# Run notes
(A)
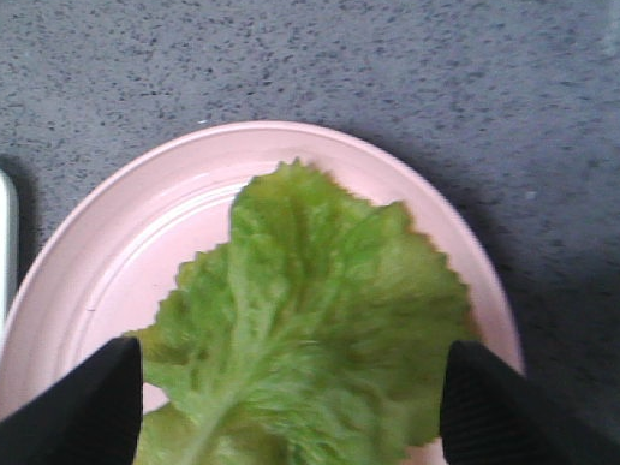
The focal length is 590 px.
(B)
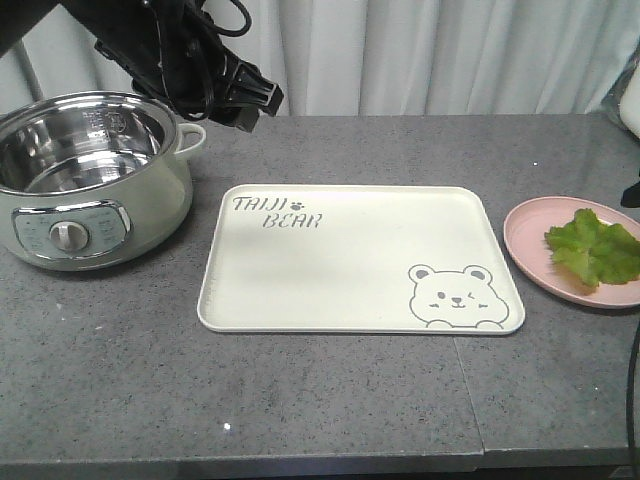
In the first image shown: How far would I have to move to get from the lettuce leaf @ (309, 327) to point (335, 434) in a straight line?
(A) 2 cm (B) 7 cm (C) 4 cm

(C) 4 cm

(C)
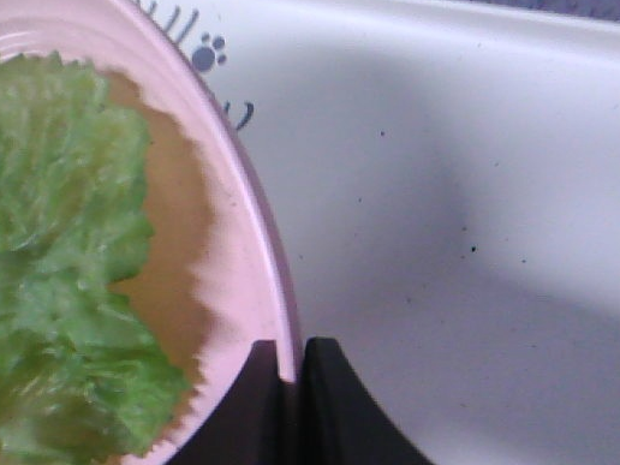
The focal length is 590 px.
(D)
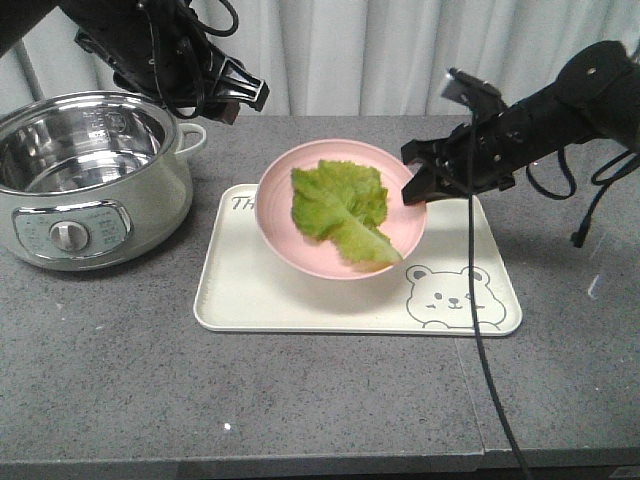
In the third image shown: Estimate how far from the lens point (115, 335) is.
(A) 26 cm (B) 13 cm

(B) 13 cm

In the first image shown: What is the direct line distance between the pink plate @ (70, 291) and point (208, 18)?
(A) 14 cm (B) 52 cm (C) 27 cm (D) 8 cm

(A) 14 cm

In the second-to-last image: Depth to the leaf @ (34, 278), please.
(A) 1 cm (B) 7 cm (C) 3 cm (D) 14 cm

(D) 14 cm

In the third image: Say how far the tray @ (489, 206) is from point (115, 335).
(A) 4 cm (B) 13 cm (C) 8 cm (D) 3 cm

(B) 13 cm

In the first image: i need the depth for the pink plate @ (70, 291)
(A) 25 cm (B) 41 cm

(A) 25 cm

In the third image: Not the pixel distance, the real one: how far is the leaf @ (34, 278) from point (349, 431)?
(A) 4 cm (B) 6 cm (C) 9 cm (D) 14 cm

(C) 9 cm

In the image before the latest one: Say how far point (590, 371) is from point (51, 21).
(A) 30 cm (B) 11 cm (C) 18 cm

(C) 18 cm

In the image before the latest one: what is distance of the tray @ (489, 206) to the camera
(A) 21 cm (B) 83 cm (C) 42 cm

(A) 21 cm

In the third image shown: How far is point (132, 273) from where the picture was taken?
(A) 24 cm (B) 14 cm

(B) 14 cm

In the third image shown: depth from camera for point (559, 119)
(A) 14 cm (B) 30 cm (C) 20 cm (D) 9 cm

(C) 20 cm

